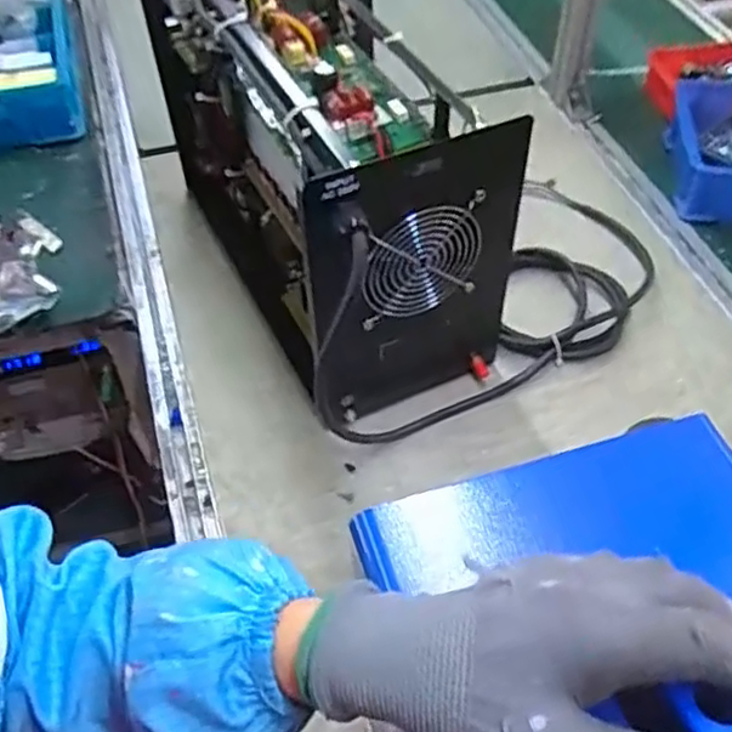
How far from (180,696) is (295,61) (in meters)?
0.614

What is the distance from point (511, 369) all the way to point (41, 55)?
761 millimetres

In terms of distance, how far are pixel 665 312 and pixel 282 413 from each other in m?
0.452

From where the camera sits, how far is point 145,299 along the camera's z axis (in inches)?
37.34

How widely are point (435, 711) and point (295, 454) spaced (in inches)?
21.24

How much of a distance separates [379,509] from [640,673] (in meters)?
0.152

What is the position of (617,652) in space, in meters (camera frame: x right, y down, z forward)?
(0.086, 0.098, 0.261)

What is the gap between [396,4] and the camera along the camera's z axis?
128.8 cm

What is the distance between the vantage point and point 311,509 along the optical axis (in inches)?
30.28

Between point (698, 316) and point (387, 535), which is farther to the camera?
point (698, 316)

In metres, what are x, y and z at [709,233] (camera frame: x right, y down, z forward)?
(0.445, -0.171, 1.002)

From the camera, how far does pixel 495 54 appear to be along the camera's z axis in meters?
1.395

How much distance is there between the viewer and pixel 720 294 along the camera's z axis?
93.4 cm

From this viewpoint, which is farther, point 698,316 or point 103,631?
point 698,316

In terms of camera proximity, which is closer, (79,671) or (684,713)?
(684,713)

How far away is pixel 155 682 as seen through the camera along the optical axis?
297mm

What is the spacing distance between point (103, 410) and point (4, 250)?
496 mm

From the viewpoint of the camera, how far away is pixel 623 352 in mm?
863

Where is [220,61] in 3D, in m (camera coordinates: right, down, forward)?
(-0.140, -0.295, 0.779)

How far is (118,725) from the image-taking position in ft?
1.105

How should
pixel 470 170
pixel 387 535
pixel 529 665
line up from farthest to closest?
pixel 470 170 > pixel 387 535 > pixel 529 665

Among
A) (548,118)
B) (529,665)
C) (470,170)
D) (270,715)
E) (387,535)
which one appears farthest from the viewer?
(548,118)

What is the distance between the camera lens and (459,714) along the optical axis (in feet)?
0.861
